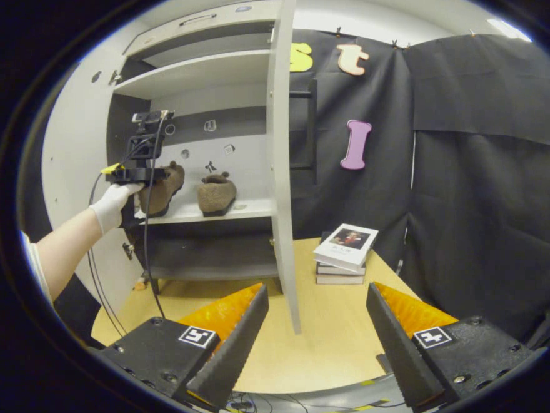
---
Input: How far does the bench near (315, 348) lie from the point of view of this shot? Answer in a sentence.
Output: The camera is 0.354 metres from the bench near (315, 348).
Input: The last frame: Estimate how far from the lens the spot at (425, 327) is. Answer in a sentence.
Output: That's 0.058 metres.
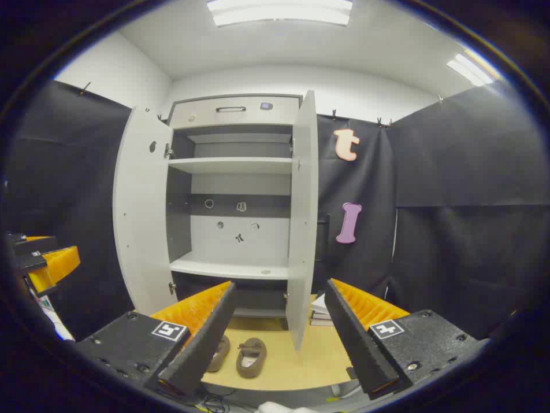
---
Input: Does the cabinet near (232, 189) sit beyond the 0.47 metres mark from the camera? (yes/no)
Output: Yes
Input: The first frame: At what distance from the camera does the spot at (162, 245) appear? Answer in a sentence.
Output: It's about 0.677 metres away.
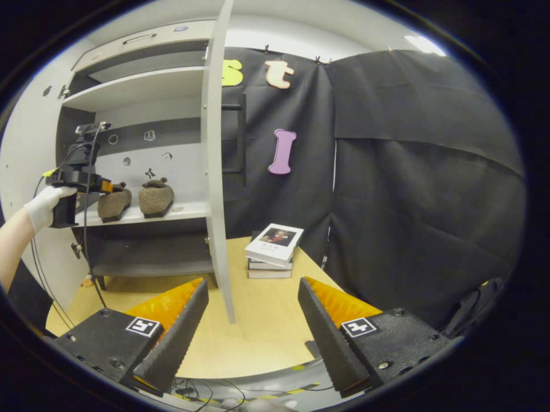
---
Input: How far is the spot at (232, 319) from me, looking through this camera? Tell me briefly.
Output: 0.298 metres.
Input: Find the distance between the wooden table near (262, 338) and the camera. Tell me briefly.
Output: 0.356 metres from the camera.
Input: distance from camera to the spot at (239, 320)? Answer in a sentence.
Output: The spot at (239, 320) sits about 0.413 metres away.
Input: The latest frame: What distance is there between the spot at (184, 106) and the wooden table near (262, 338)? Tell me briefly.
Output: Around 0.927 metres, point to point.
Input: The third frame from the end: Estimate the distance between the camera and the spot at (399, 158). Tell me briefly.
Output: Around 0.897 metres.
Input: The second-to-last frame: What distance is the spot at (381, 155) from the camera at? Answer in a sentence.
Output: I'd estimate 1.124 metres.
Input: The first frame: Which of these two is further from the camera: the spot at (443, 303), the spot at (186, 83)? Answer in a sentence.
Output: I think the spot at (443, 303).
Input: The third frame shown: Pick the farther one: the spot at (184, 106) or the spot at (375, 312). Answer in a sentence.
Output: The spot at (184, 106) lies farther out.
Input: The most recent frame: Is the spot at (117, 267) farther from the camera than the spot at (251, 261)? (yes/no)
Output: No
